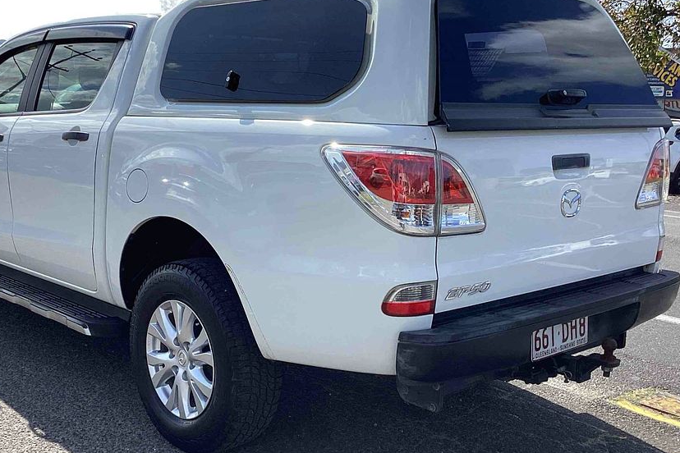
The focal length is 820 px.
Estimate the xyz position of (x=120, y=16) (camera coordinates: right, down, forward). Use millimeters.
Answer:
(-1139, -1090, 4172)

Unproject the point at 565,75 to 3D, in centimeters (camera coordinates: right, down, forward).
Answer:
(94, -63, 350)

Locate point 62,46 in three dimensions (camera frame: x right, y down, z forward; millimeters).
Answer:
(-1530, -996, 4419)

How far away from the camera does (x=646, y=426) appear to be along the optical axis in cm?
402

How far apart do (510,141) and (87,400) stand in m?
2.40

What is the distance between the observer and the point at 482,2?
3.31m

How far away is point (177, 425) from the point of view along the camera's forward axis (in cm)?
345

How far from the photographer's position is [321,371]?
454 centimetres

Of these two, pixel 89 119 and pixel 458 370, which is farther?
pixel 89 119

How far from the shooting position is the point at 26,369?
4363 mm

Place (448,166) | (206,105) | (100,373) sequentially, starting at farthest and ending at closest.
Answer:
1. (100,373)
2. (206,105)
3. (448,166)

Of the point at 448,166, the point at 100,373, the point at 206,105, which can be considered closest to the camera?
the point at 448,166

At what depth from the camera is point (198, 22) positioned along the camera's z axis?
375cm

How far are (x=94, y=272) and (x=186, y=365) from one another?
84 cm

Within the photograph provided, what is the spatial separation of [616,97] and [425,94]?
1181mm

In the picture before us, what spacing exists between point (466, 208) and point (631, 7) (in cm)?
1682

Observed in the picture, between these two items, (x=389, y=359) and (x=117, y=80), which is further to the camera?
(x=117, y=80)

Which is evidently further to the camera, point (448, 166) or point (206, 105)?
point (206, 105)

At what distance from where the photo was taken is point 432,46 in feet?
9.86

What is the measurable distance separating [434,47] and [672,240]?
25.8 feet

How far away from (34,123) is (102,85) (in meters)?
0.54

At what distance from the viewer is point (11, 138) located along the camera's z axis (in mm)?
4446

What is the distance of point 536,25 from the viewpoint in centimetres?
353
